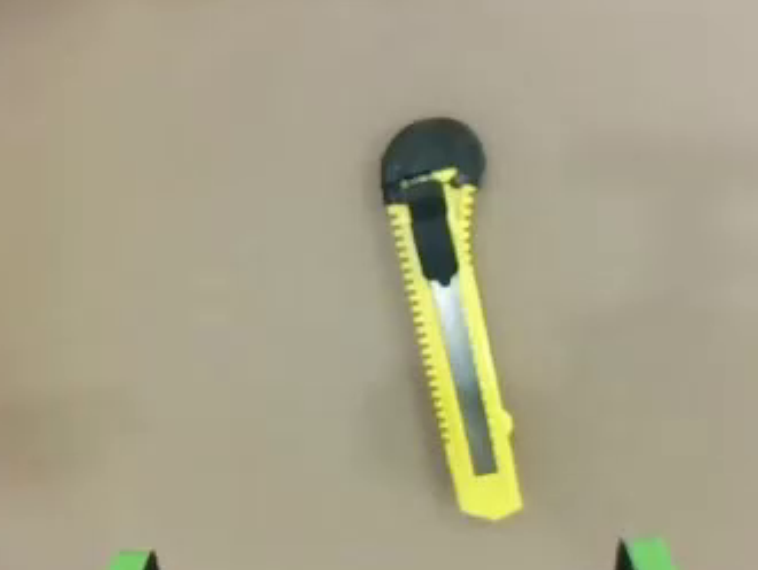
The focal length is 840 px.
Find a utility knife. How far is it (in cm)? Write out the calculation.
Position in the image: (451, 359)
Opposite edges: (427, 121), (470, 516)
Apparent size = sqrt((470 - 427)**2 + (516 - 121)**2) = 397 px
Physical size ~ 14.5 cm
Depth = focal length * physical size / apparent size = 840 * 14.5 / 397 = 30.7 cm
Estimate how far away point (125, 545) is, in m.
0.33
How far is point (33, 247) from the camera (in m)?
0.32
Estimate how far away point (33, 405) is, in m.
0.33
